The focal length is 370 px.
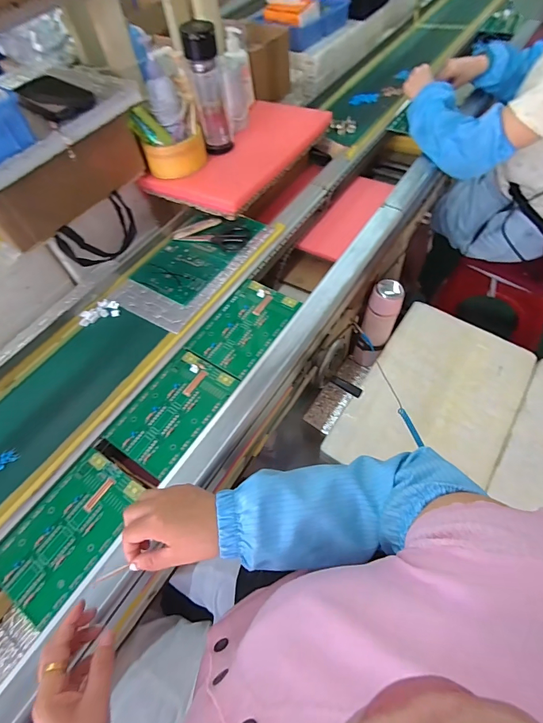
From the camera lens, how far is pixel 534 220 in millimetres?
887

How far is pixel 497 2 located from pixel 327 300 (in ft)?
4.924

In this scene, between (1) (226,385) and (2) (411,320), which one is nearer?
(1) (226,385)

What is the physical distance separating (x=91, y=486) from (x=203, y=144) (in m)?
0.674

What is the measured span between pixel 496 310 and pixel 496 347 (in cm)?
62.6

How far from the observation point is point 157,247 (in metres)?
0.736

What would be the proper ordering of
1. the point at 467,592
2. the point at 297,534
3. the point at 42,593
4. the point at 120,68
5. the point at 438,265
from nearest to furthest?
the point at 467,592, the point at 297,534, the point at 42,593, the point at 120,68, the point at 438,265

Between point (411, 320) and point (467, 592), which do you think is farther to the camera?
point (411, 320)

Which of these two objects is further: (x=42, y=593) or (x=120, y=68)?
(x=120, y=68)

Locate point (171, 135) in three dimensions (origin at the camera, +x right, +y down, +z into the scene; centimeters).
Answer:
(-19.6, -44.5, 72.6)

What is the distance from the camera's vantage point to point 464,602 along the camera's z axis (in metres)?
0.204

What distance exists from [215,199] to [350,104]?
549mm

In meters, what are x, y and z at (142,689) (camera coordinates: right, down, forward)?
(-0.172, 0.438, 0.492)

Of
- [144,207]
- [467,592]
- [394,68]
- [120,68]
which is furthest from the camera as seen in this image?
[394,68]

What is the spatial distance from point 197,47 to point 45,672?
2.922ft

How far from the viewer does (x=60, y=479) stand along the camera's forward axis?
0.508 metres

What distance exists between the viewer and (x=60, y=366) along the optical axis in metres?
0.608

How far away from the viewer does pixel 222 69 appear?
0.709 meters

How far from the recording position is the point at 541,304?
1.021 m

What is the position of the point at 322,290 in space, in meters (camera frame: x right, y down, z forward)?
(0.087, -0.120, 0.625)

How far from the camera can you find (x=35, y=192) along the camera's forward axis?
584 mm

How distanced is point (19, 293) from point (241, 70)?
2.132 feet

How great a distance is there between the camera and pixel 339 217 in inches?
32.49
